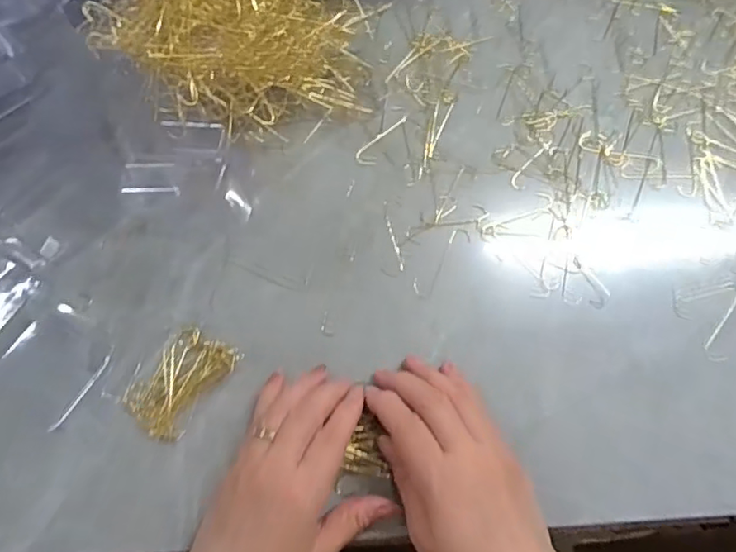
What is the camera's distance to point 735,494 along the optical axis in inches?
14.80

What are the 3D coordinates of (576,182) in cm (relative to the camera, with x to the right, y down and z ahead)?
(16.2, -7.3, 45.8)

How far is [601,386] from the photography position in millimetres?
399

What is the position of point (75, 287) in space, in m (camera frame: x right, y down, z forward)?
(-0.208, 0.008, 0.404)

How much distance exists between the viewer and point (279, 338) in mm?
393

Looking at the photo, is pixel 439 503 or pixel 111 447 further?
pixel 111 447

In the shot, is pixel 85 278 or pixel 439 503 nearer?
pixel 439 503

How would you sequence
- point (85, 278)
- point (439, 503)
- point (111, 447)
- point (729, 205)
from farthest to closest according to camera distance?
1. point (729, 205)
2. point (85, 278)
3. point (111, 447)
4. point (439, 503)

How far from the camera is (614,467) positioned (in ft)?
1.242

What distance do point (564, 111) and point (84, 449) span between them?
437mm

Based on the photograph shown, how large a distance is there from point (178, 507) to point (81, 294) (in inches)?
6.44

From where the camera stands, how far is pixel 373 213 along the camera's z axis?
0.437 m

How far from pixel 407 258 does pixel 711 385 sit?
8.75 inches

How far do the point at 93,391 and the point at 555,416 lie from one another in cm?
30.3

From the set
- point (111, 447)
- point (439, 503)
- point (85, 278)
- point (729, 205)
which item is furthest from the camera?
point (729, 205)

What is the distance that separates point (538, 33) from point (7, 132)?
17.27 inches

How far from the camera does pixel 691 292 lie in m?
0.428

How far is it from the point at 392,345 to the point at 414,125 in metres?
0.184

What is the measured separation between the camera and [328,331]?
40.1 cm

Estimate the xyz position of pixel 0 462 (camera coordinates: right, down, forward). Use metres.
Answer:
(-0.235, 0.119, 0.362)

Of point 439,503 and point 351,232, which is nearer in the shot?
point 439,503

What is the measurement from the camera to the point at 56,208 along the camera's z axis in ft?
1.410

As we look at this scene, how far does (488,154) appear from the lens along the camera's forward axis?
461mm
